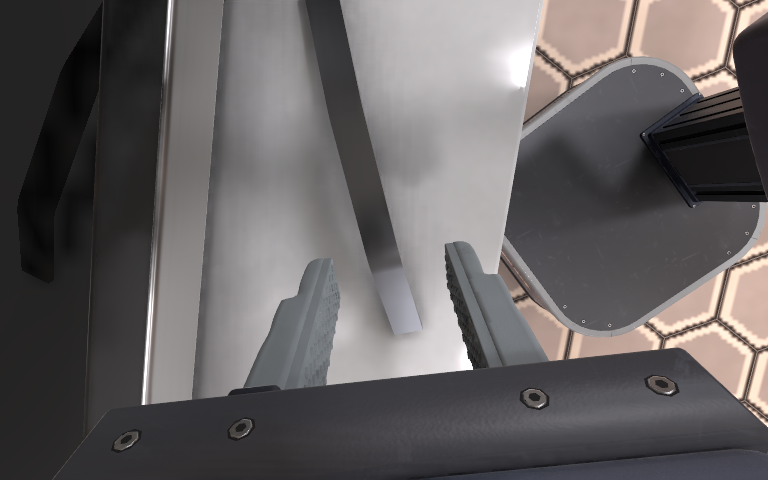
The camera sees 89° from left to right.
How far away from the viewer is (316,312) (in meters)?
0.12

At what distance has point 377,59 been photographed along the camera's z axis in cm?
23.4

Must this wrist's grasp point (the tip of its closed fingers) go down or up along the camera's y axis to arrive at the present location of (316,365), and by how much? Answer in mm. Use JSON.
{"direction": "down", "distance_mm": 22}

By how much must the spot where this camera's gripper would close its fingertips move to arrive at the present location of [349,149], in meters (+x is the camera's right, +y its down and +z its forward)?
(-0.021, -0.060, 0.043)

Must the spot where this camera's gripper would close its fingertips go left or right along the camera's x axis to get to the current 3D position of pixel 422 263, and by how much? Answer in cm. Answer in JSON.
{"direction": "right", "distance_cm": 2.1}

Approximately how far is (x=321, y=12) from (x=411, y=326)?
0.18 metres

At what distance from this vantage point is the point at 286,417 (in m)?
0.07

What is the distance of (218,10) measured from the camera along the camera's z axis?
19.8 centimetres

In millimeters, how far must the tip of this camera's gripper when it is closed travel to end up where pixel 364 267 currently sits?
86

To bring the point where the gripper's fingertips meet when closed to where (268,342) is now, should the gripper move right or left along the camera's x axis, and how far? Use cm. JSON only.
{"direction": "left", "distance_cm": 3.6}

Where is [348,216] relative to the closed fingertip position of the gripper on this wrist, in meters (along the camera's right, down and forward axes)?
(-0.025, -0.028, 0.082)

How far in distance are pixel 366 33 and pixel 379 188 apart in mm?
97

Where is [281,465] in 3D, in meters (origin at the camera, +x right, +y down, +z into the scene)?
(-0.016, 0.035, 0.061)

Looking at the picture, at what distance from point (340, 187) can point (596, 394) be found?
197 mm

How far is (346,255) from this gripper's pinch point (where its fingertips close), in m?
0.09

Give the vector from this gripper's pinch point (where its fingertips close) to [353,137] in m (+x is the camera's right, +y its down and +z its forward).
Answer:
(-0.019, -0.066, 0.041)

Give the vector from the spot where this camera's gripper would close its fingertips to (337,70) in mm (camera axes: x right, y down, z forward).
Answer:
(-27, -100, 41)

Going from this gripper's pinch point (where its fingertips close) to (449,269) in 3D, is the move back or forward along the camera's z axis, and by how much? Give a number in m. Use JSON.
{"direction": "back", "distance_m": 0.019}

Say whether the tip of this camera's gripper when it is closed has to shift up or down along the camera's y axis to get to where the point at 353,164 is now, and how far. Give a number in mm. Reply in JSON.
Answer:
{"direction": "up", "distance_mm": 53}

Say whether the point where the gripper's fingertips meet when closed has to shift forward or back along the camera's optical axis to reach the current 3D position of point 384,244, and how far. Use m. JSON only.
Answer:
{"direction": "forward", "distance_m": 0.051}
